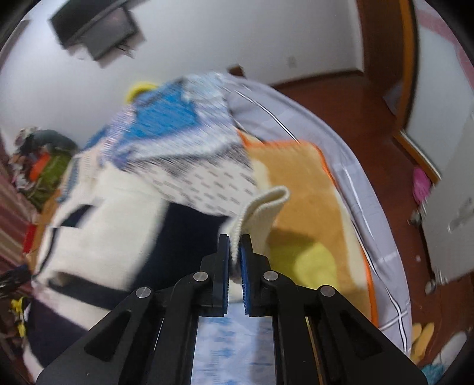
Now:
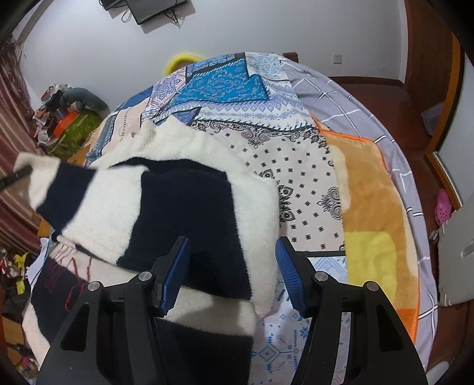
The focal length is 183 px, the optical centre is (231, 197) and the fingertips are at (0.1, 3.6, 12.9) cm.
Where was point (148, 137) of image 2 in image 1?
[92, 185]
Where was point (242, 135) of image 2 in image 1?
[165, 168]
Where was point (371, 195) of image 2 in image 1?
[299, 206]
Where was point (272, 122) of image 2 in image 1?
[196, 148]
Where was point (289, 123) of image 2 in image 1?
[212, 146]
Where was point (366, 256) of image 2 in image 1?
[298, 271]
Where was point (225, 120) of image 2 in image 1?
[153, 156]
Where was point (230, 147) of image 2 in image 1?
[153, 183]
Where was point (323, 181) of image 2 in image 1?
[241, 202]
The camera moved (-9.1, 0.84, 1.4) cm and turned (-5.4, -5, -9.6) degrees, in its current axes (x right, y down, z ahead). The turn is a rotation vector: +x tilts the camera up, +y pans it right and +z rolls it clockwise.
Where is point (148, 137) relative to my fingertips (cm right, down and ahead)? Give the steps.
In image 1: (92, 185)
Lens distortion: too large to triangulate
Depth ≈ 26.0 cm
Right of the camera ≈ -13.2 cm
Down from the camera ≈ -9.6 cm
Offset = (right, down, depth) - fingertips = (-13.2, -9.6, 26.0) - (0.1, 3.6, 12.9) = (-13.3, -13.2, 13.1) cm
Between the fingers? no
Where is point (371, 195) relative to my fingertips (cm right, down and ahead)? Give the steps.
In image 1: (299, 206)
Lens distortion: too large to triangulate
Depth ≈ 20.2 cm
Right of the camera ≈ 19.6 cm
Down from the camera ≈ -0.2 cm
Offset = (right, down, depth) - fingertips = (19.6, -0.2, 20.2) - (0.1, 3.6, 12.9) = (19.5, -3.8, 7.3) cm
Between the fingers? no
